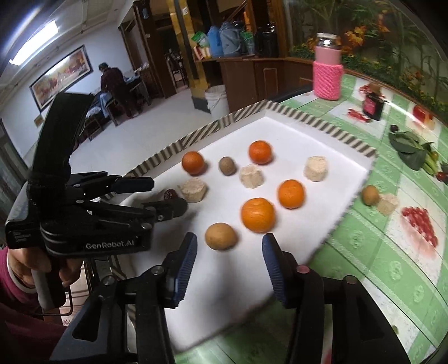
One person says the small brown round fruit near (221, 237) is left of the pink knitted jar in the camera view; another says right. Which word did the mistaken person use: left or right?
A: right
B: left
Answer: A: right
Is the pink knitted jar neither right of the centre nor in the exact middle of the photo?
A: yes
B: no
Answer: B: no
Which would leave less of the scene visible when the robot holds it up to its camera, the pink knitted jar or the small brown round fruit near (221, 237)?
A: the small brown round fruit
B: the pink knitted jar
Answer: B: the pink knitted jar
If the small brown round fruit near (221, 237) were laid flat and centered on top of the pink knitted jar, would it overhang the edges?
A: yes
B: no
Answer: B: no
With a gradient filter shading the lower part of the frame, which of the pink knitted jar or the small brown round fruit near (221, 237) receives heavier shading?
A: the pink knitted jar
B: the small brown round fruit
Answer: B: the small brown round fruit
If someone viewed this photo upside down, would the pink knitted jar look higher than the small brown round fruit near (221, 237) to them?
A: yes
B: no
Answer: B: no
